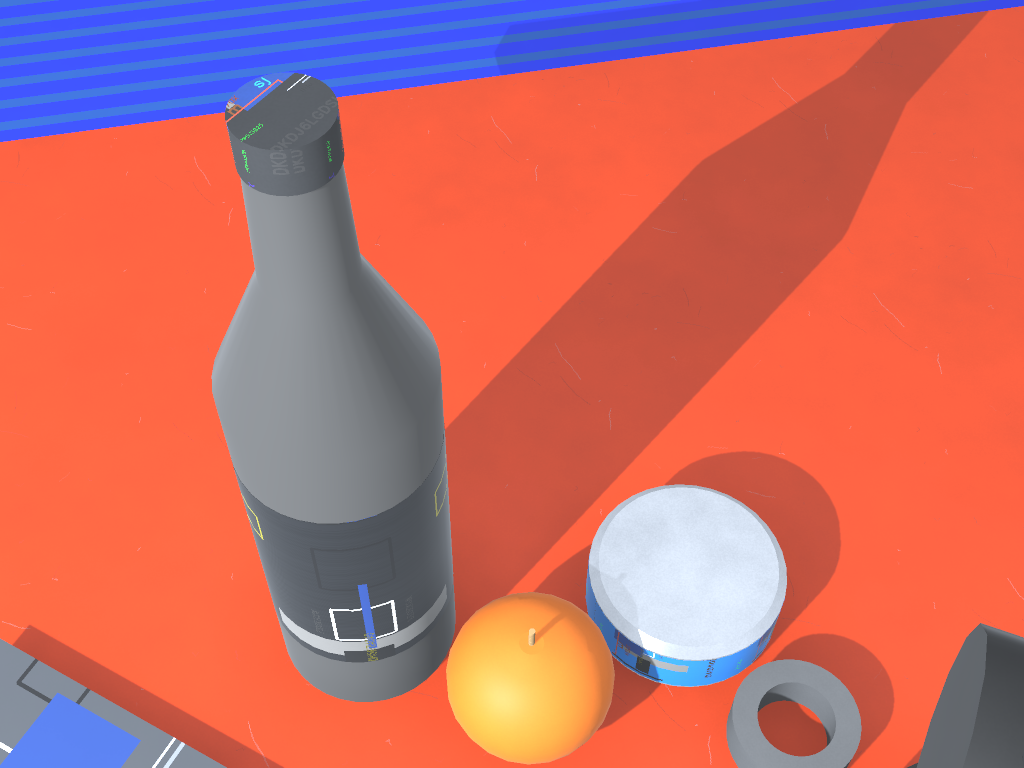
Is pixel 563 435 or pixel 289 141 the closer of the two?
pixel 289 141

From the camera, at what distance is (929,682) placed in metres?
0.589

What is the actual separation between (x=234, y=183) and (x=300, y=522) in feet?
1.148

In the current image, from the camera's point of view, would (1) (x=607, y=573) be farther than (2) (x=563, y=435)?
No

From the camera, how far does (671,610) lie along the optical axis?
57.0cm

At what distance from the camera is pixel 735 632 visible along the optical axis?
564 millimetres

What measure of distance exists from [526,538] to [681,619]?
0.306ft

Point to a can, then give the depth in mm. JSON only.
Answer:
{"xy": [685, 584], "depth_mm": 577}

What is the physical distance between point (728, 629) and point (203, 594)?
0.233m

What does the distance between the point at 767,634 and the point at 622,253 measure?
24.2 centimetres

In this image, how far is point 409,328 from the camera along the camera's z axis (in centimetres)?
43.8

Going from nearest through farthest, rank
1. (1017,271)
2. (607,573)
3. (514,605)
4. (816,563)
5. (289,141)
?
(289,141) → (514,605) → (607,573) → (816,563) → (1017,271)

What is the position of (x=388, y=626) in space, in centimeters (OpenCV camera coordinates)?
(-4.8, 9.4, 53.0)

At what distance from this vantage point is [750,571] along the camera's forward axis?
581mm

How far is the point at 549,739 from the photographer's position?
1.731 ft

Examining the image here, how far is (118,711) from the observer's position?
568mm

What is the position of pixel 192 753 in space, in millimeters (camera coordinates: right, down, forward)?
(-131, 151, 558)

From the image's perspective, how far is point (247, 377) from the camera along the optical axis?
425mm
